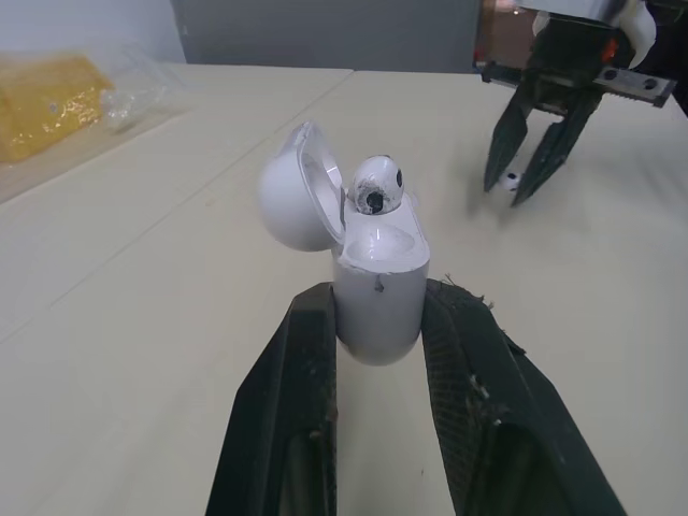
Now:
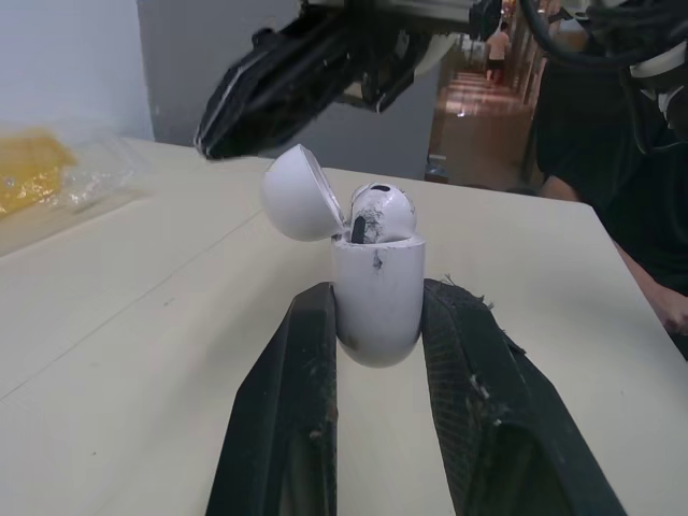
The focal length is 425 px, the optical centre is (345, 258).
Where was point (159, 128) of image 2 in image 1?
[190, 48]
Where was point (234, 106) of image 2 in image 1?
moved
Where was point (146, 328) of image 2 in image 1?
[190, 228]
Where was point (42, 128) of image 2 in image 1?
[74, 49]
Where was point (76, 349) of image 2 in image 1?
[128, 249]
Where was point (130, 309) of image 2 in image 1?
[174, 212]
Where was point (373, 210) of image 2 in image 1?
moved
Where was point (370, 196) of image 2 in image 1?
moved
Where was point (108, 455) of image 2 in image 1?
[163, 333]
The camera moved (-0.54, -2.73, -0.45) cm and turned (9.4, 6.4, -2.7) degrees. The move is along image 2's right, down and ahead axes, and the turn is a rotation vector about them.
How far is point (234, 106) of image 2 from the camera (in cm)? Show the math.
In image 1: it moved, so can't triangulate
Estimated depth ≈ 12.7 cm
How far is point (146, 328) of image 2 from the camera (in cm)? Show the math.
In image 1: (190, 228)
Lens distortion: small
Corrected for the turn = (190, 228) rotated by (-9.4, -6.4, 2.7) degrees = (134, 289)
Shift in y = 289 - 328 = -39 px
Pixels from centre = 289 - 258 = 31 px
Depth = (focal length * move down - pixels from centre * move ahead) / shift = (425 * (-2.73) - 31 * (-0.45)) / (-39) = (-1160.25 - (-13.95)) / (-39) = -1146.3 / (-39) = 29.4 cm
